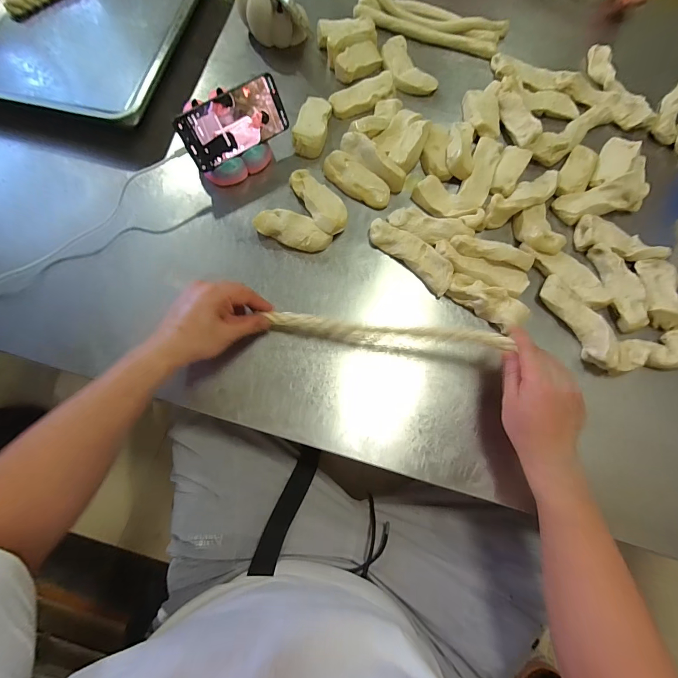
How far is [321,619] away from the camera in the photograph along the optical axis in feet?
1.056

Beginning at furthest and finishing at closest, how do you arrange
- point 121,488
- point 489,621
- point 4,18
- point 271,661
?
point 121,488 → point 4,18 → point 489,621 → point 271,661

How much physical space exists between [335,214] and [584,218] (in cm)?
39.8

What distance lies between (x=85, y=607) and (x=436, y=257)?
111.8 centimetres

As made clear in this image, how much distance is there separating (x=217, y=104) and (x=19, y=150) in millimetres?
334

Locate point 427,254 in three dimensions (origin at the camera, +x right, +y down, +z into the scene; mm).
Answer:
(132, -126, 504)

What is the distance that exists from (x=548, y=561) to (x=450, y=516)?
153 mm

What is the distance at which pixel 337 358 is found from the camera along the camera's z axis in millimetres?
471

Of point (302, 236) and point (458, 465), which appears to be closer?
point (458, 465)

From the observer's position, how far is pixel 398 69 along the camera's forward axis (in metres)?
0.617

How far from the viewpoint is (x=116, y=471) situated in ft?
3.666

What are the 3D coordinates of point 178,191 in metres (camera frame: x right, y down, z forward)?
(-0.261, -0.239, 0.547)

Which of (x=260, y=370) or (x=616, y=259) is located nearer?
(x=260, y=370)

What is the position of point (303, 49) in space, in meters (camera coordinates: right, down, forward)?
(-0.069, -0.564, 0.656)

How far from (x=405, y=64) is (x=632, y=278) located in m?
0.535

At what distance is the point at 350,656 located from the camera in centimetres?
29.2

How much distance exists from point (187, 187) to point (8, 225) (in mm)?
262

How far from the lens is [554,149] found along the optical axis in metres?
0.573

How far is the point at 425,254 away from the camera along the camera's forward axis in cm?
50.5

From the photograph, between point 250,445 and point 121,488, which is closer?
point 250,445

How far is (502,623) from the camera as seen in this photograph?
0.446 metres

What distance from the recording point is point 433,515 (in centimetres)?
50.6

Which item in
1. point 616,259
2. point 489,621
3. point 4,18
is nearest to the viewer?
point 489,621
